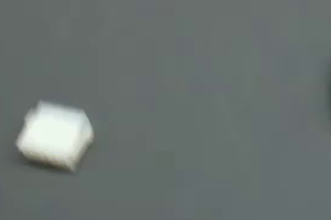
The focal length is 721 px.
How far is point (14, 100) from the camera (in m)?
0.344
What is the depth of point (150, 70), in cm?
34.6
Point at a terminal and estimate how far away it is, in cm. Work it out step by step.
Pixel: (55, 134)
Opposite edges: (21, 127), (91, 144)
Size in the image = √((91 − 21)² + (144 − 127)²) = 72 px
True size ≈ 3.1 cm
Depth = focal length × true size ÷ size in the image = 721 × 3.1 ÷ 72 = 31.0 cm
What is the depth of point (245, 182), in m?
0.312
